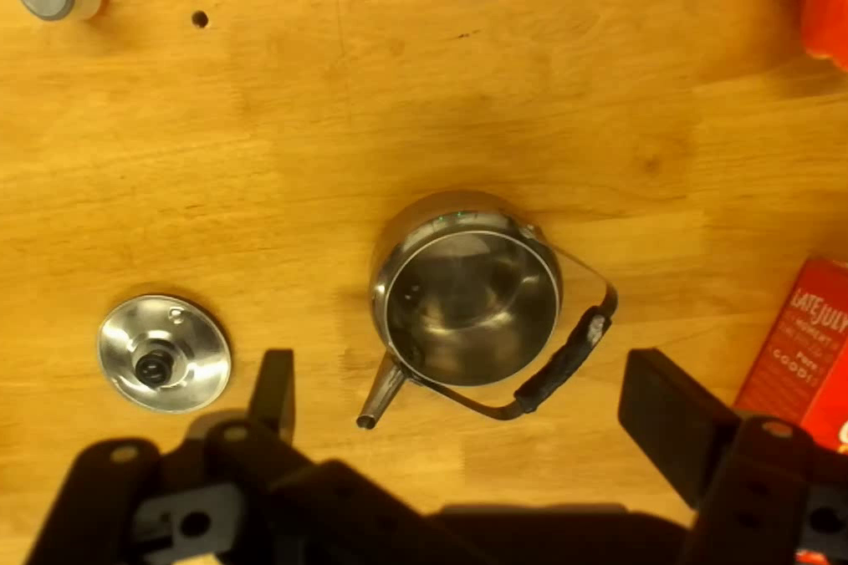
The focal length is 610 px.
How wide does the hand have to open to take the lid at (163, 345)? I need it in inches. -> 3.6
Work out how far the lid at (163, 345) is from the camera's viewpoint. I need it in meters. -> 0.416
